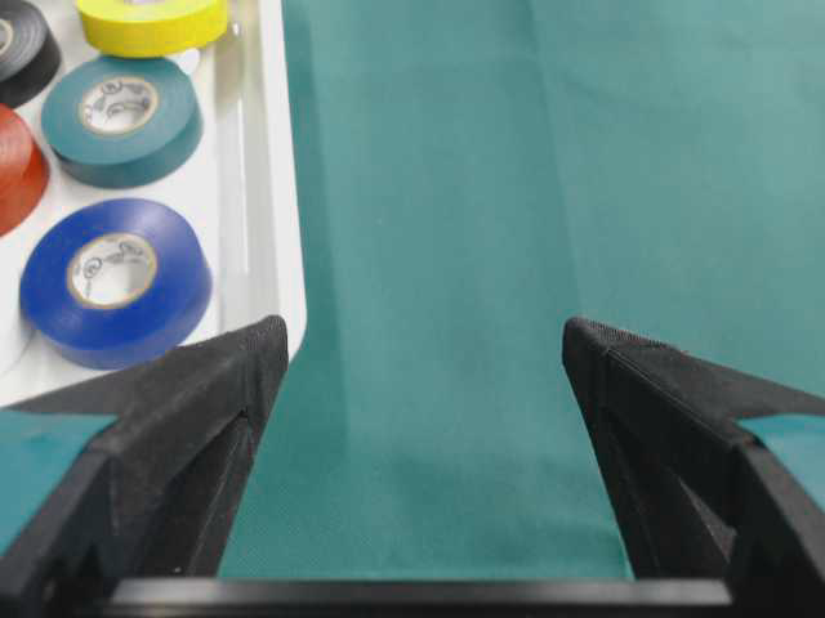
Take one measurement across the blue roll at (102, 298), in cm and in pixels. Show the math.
Physical size ≈ 7.4 cm
Endpoints: (54, 344), (185, 220)
Apparent size = √((185 − 54)² + (344 − 220)²) = 180 px
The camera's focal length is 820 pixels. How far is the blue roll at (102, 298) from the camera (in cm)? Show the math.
Depth = focal length × physical size ÷ apparent size = 820 × 7.4 ÷ 180 = 33.7 cm
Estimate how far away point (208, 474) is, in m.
0.14
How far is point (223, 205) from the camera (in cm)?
38.1
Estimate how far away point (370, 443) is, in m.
0.32
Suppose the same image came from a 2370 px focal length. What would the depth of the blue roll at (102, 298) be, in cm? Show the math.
Depth = focal length × physical size ÷ apparent size = 2370 × 7.4 ÷ 180 = 97.4 cm
